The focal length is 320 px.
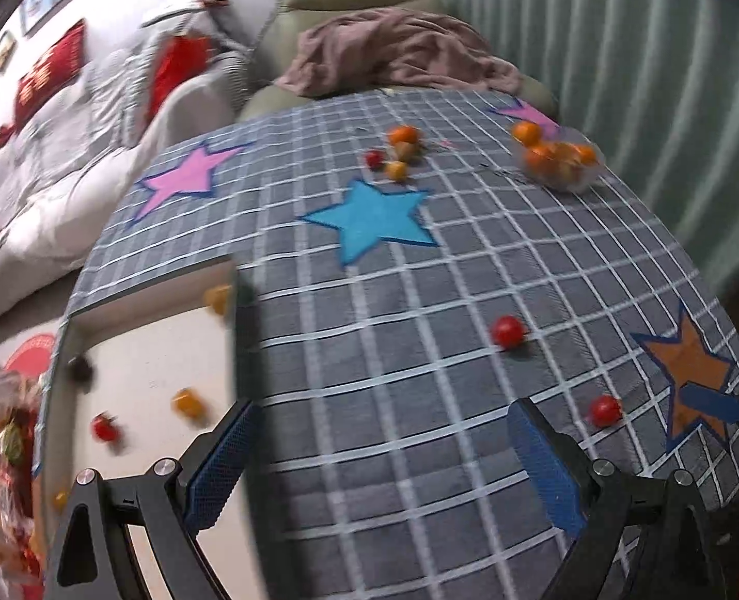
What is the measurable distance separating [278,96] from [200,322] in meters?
0.79

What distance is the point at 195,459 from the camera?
2.83 inches

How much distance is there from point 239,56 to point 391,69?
30.03 inches

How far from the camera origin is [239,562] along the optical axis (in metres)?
0.13

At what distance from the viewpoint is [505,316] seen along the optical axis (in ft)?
0.71

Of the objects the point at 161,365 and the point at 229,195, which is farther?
the point at 229,195

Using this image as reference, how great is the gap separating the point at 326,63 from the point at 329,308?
2.745 feet

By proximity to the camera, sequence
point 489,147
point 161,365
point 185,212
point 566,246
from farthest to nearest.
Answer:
point 489,147
point 185,212
point 566,246
point 161,365

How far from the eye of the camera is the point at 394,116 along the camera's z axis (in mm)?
447

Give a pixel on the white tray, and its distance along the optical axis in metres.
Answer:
(144, 372), 0.206 metres

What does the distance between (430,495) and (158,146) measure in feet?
3.47

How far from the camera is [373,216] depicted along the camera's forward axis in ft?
0.96

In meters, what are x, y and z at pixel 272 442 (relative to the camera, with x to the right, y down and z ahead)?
(-0.060, 0.086, 0.174)

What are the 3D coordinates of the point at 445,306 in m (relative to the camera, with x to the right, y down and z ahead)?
(0.055, 0.005, 0.225)

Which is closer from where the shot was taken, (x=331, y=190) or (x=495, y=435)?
(x=495, y=435)

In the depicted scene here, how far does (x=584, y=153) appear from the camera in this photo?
0.916ft

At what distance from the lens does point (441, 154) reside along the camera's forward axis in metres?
0.36

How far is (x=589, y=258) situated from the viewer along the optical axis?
244 mm
